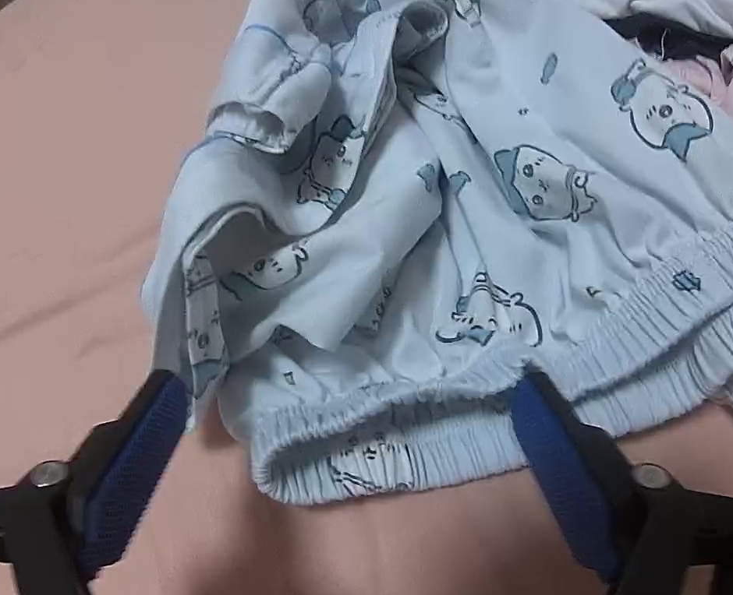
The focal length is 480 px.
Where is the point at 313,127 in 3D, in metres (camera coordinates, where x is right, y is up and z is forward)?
(-0.020, 0.063, 0.170)

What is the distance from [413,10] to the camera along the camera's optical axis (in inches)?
6.89

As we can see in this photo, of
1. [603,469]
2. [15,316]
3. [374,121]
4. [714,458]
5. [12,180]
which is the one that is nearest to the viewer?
[603,469]

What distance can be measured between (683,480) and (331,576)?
4.36 inches

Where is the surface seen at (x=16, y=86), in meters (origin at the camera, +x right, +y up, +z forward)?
(-0.404, 0.230, 0.401)

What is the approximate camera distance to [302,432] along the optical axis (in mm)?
136

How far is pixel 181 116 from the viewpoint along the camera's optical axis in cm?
27.1

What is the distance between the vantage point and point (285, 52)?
16.4 cm

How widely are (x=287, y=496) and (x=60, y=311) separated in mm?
152

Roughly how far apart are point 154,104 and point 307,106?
18.6 centimetres

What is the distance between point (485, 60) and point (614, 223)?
3.41 inches

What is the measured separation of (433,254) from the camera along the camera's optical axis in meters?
0.16

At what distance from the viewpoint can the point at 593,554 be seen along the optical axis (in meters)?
0.07

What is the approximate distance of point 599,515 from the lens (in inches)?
2.70

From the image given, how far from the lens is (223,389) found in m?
0.15

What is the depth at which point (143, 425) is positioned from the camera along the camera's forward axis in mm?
90

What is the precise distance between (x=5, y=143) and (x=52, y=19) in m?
0.39

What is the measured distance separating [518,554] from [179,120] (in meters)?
0.29

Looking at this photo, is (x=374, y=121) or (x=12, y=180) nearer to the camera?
(x=374, y=121)

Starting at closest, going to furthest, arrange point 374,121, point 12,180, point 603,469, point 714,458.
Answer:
1. point 603,469
2. point 714,458
3. point 374,121
4. point 12,180

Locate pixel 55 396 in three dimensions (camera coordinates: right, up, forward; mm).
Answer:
(-136, -48, 177)

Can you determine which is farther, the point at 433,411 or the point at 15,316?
the point at 15,316

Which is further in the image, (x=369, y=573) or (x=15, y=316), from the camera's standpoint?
(x=15, y=316)
